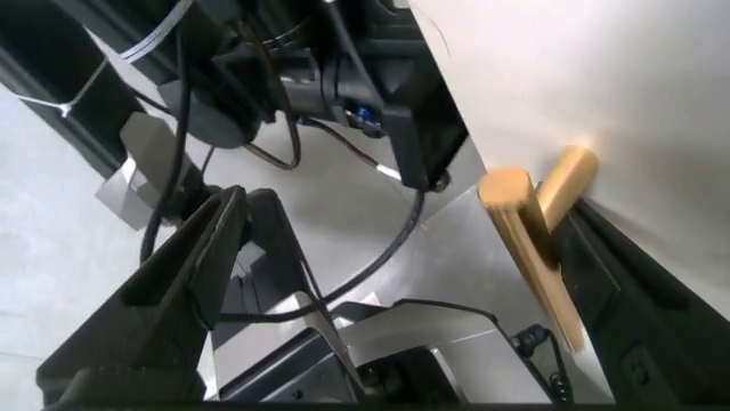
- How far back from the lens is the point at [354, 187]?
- Roughly 77.9 cm from the viewpoint.
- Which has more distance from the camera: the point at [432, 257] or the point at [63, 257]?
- The more distant is the point at [432, 257].
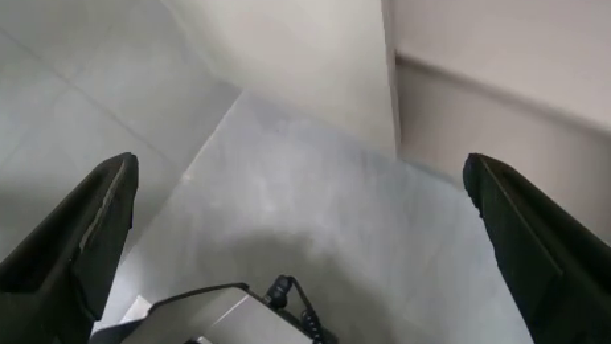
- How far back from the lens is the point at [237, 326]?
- Roughly 67.7 cm from the viewpoint.
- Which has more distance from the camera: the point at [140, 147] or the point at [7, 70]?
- The more distant is the point at [140, 147].
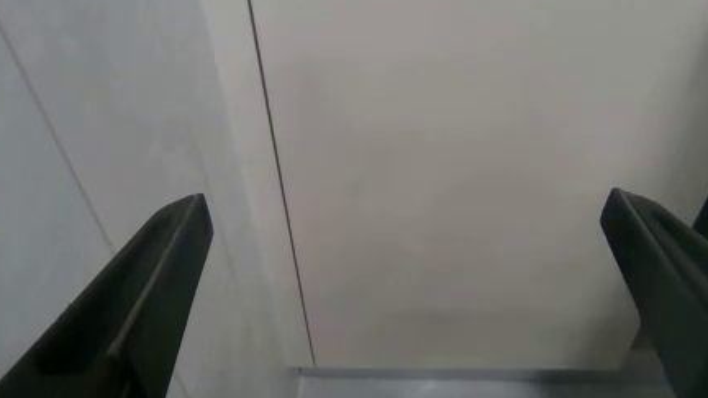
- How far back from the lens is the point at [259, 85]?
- Roughly 41.1 cm from the viewpoint.
